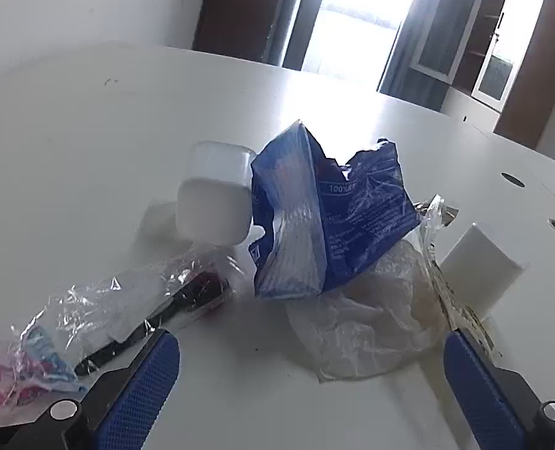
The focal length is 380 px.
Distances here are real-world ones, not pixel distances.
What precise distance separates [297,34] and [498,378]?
3.630 meters

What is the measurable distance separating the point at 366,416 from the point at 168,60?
90.3 cm

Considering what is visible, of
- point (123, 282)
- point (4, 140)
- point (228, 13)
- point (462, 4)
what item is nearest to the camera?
point (123, 282)

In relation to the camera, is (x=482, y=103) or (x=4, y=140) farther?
(x=482, y=103)

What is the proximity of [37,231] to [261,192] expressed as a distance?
184 millimetres

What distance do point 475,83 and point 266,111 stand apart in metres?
2.616

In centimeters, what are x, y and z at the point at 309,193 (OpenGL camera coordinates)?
(1.8, 1.8, -21.2)

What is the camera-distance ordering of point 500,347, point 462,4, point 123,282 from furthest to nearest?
point 462,4, point 500,347, point 123,282

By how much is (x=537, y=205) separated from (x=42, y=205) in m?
0.761

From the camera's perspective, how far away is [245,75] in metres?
0.854

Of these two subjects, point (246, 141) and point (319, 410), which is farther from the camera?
point (246, 141)

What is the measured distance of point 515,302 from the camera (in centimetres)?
32.1

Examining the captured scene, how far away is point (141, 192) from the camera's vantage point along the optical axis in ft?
1.111

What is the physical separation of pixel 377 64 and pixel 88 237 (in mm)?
3657

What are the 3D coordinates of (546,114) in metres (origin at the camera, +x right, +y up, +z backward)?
(1.855, 0.803, -2.104)

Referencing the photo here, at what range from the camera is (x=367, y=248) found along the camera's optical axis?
8.85 inches

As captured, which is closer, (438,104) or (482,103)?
(482,103)

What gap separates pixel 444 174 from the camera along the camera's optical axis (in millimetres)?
580

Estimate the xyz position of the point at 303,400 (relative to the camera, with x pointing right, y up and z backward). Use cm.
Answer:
(1.3, -9.8, -19.7)

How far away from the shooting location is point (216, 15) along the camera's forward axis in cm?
215.0

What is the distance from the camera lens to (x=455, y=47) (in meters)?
2.836

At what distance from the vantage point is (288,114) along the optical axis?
25.75 inches

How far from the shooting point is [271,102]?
2.277ft
